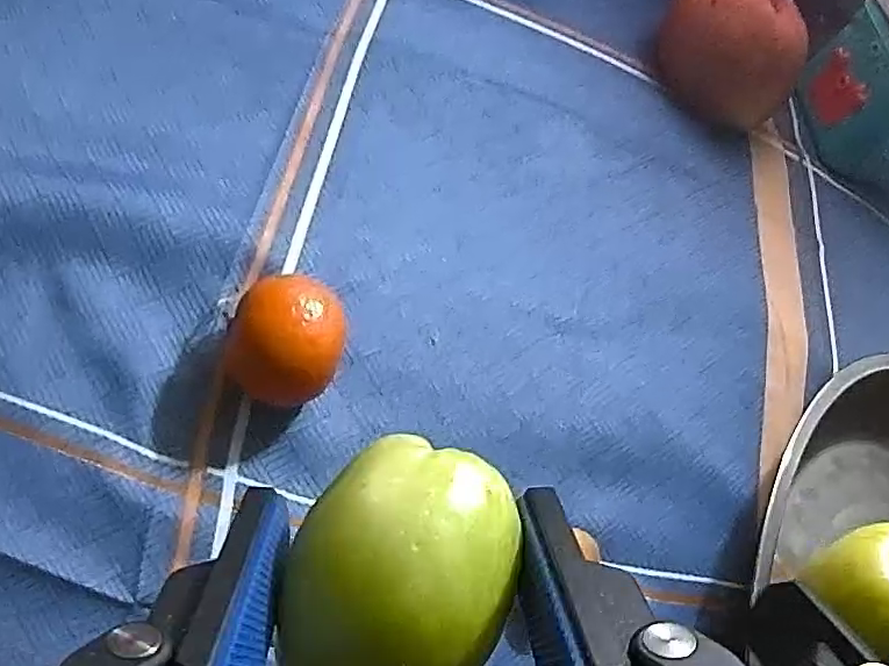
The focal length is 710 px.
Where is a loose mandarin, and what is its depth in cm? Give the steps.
Location: (285, 336)
Endpoints: (264, 406), (307, 275)
Span in the image = √((307 - 264)² + (406 - 275)²) = 138 px
Actual span ≈ 3.7 cm
Depth = focal length × actual span / span in the image = 710 × 3.7 / 138 = 19.0 cm
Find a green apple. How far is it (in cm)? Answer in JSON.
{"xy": [394, 615], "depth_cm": 9.8}
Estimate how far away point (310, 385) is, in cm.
18.9
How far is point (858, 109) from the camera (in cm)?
31.2
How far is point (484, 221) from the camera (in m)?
0.252
